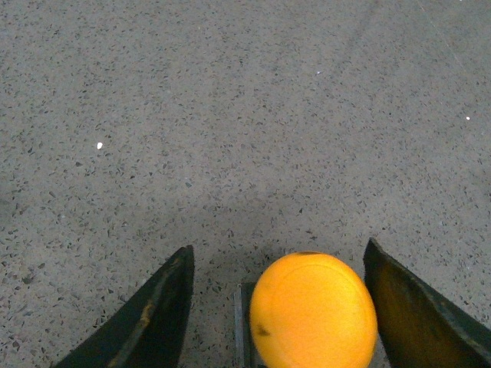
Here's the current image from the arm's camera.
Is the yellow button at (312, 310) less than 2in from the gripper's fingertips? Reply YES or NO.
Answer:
YES.
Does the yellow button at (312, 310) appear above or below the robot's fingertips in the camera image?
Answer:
Below.
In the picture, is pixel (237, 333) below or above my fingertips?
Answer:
Below.
